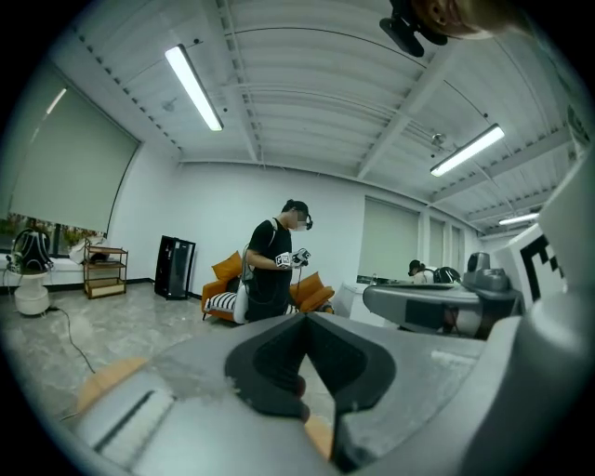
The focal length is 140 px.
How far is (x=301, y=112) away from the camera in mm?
1391

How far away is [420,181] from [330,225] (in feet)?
6.603

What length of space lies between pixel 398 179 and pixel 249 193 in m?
2.813

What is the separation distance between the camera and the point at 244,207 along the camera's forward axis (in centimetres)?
231.1

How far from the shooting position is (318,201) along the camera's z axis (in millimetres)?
2401

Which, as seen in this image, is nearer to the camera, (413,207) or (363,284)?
(363,284)

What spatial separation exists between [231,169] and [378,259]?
3.343 metres

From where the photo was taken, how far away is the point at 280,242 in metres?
1.052

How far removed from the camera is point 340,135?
5.424 ft

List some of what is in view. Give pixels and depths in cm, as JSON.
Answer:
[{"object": "orange sofa", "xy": [312, 290], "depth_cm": 197.1}]

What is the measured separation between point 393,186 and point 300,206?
228.2 centimetres

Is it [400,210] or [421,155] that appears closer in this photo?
[421,155]

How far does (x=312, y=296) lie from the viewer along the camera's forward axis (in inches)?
73.17

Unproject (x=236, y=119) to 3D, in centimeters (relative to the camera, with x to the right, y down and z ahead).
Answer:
(-83.9, -157.5, 134.2)

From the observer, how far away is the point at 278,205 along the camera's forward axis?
2.351 meters

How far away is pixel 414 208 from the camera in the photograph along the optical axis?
2.557 m

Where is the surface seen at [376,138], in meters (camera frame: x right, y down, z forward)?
(1.010, -1.458, 1.544)
